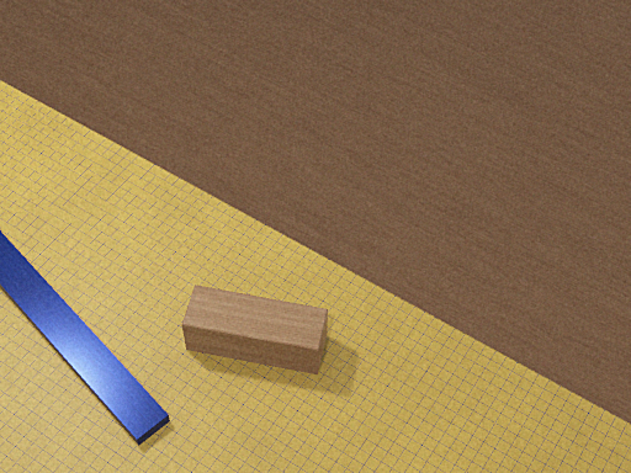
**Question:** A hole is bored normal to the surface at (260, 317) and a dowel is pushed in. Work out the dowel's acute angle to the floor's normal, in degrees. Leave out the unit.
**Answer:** 0

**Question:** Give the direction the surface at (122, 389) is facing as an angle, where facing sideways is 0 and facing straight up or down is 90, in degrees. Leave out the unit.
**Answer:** 90

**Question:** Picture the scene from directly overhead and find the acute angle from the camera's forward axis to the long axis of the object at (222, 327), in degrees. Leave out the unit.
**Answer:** 79

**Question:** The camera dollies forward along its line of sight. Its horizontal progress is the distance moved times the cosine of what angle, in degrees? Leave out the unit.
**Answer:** 54

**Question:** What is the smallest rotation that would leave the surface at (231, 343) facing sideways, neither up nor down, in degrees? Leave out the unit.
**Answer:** 0

